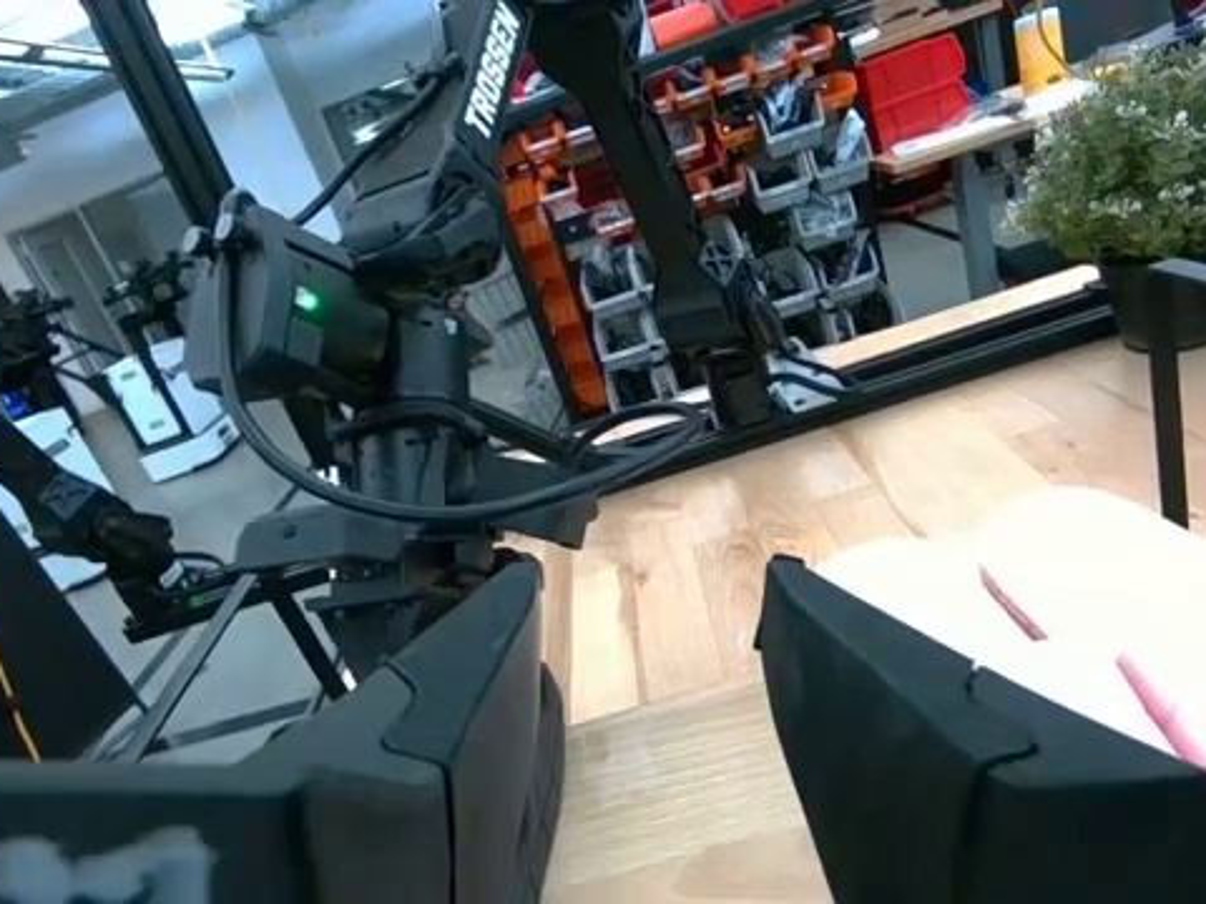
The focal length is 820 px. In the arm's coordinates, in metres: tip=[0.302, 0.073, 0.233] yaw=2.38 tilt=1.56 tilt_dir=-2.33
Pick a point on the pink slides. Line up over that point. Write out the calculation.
Pink slides: pixel (1169, 626)
Where the gripper would land: below the image
Offset right in the image ≈ 0.139 m
Offset up in the image ≈ 0.125 m
Image right, in the arm's axes = (cos(yaw), sin(yaw)) = (cos(2.38), sin(2.38)) = (-0.724, 0.690)
Image up, in the arm's axes = (-sin(yaw), cos(yaw)) = (-0.690, -0.724)
Move = offset right × image right + offset up × image up = 0.139 × (-0.724, 0.690) + 0.125 × (-0.690, -0.724) = (-0.187, 0.005) m
Goal = tip + move = (0.302, 0.073) + (-0.187, 0.005) = (0.115, 0.078) m
Length of the move = √((-0.187)² + 0.005²) = 0.187 m
Lined up already (within 0.02 m)? 0.187 ≥ 0.02, so no
